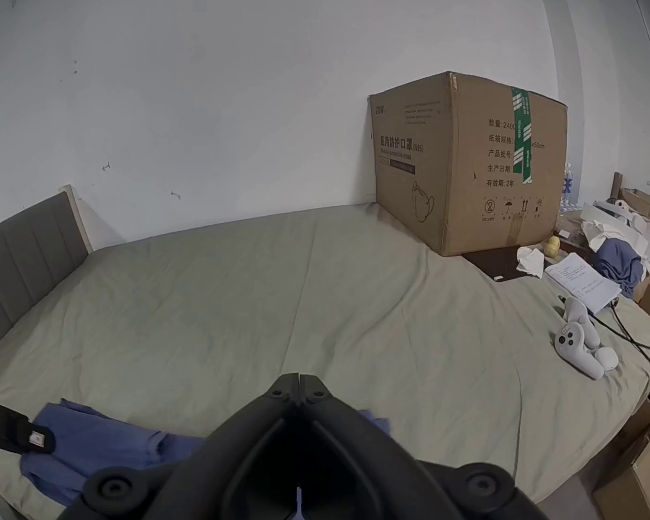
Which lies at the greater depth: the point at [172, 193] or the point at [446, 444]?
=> the point at [172, 193]
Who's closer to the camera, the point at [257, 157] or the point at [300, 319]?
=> the point at [300, 319]
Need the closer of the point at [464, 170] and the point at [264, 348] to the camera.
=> the point at [264, 348]
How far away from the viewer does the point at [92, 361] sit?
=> 0.386 m
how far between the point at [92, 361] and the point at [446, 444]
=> 0.658 m
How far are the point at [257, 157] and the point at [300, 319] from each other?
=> 0.828 m
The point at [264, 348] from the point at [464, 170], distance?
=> 0.629 m
